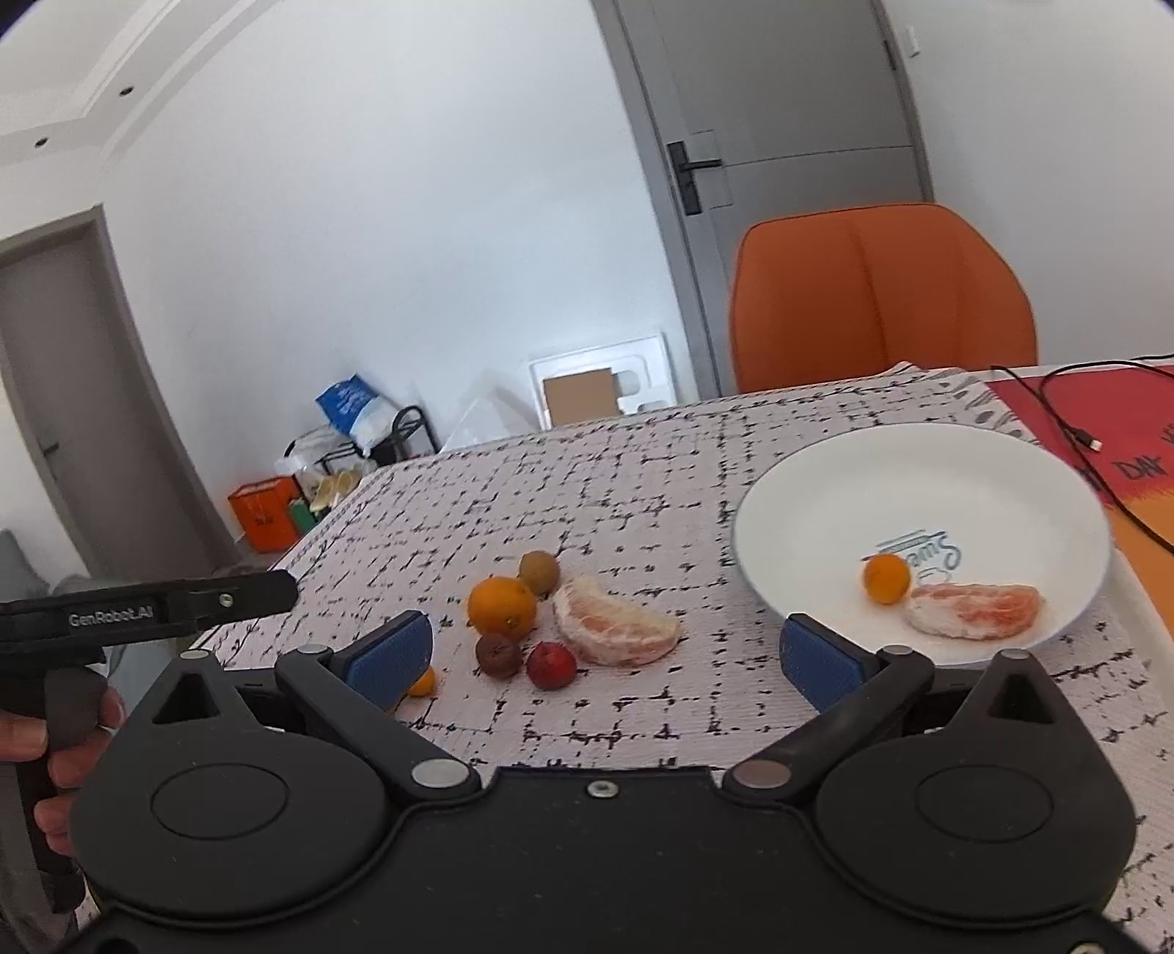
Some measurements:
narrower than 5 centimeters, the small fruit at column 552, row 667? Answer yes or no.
yes
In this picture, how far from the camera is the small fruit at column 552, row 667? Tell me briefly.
26.2 centimeters or so.
